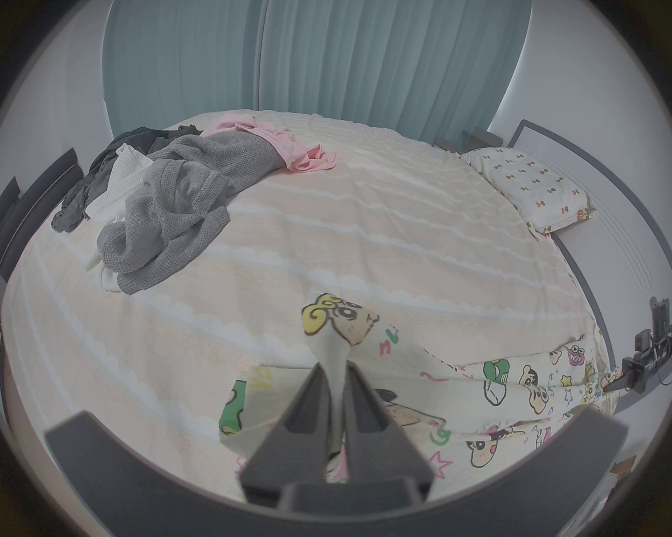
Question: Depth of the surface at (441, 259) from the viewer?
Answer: About 22.1 centimetres.

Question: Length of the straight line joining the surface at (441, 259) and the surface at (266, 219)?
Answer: About 23.2 centimetres.

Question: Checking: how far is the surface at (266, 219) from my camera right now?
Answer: About 21.4 centimetres.

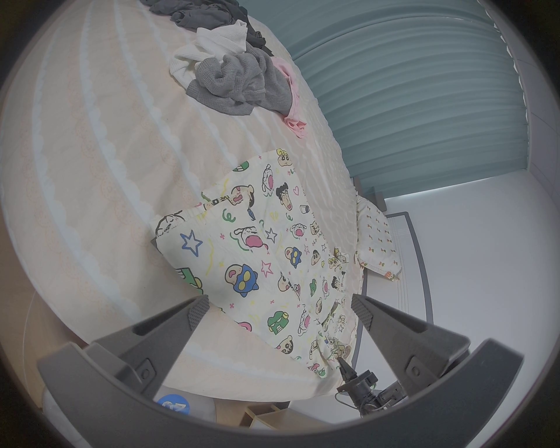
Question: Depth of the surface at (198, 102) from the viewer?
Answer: About 19.1 centimetres.

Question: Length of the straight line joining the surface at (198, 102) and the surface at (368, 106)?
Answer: About 145.9 centimetres.

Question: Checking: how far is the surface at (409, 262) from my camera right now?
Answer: About 87.2 centimetres.

